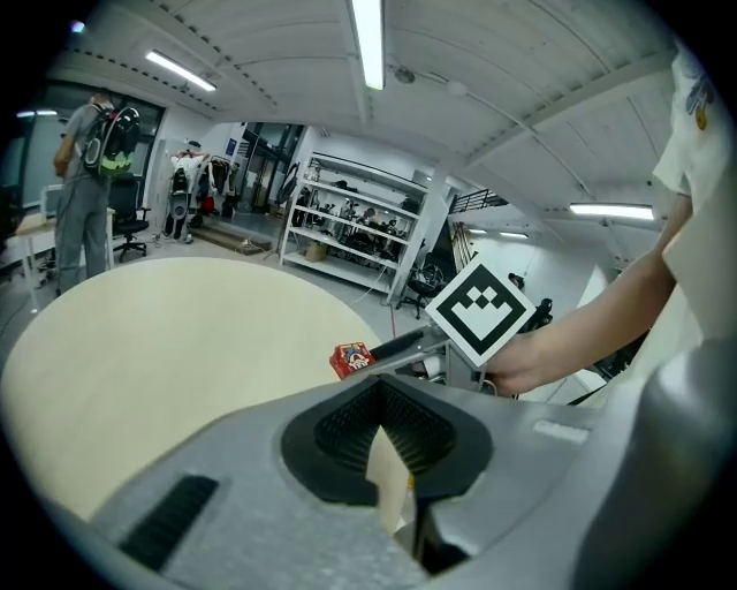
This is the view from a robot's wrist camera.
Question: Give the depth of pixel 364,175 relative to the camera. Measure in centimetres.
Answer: 241

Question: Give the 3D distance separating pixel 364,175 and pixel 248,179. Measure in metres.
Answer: 5.04

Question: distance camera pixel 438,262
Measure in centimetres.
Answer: 277

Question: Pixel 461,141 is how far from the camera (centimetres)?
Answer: 198

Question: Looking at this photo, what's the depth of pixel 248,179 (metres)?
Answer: 4.44

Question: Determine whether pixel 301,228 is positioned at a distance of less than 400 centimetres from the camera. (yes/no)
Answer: yes

